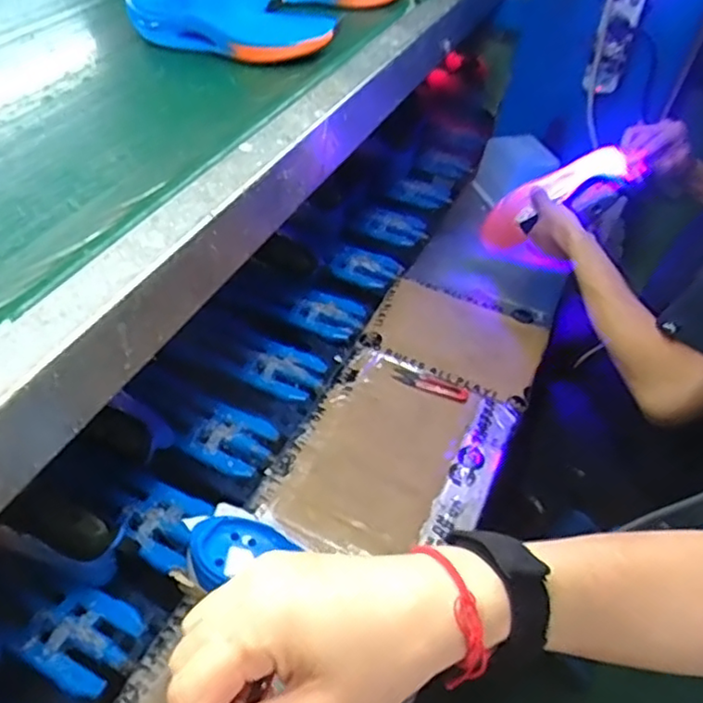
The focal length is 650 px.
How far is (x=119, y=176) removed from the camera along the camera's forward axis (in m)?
0.498

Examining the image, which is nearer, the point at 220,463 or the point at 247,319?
the point at 220,463

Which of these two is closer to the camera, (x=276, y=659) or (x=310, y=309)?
(x=276, y=659)

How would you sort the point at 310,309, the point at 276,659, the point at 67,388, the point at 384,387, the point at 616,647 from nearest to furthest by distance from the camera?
the point at 276,659 → the point at 616,647 → the point at 67,388 → the point at 384,387 → the point at 310,309

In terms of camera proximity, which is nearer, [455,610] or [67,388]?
[455,610]

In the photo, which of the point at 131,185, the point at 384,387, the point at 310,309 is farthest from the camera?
the point at 310,309

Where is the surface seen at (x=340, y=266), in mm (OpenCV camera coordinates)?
(-20, -146, 1103)

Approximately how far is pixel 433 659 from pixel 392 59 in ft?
2.113

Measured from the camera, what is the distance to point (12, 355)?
1.165ft

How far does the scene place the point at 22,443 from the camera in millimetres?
375

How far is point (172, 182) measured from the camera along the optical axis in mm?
504

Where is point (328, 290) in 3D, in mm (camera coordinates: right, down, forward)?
(-39, -100, 1057)

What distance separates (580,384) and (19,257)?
0.848 meters

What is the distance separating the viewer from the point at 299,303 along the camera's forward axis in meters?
1.023

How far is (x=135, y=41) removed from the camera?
0.700 meters

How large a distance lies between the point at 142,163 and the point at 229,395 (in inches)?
24.52

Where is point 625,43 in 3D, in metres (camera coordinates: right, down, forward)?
(0.480, -0.541, 1.157)

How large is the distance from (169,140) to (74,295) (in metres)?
0.209

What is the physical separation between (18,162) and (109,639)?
464 millimetres

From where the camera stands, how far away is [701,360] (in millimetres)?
691

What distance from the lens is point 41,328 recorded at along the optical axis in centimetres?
37.3

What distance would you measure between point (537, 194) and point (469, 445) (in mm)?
385

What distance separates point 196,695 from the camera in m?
0.239
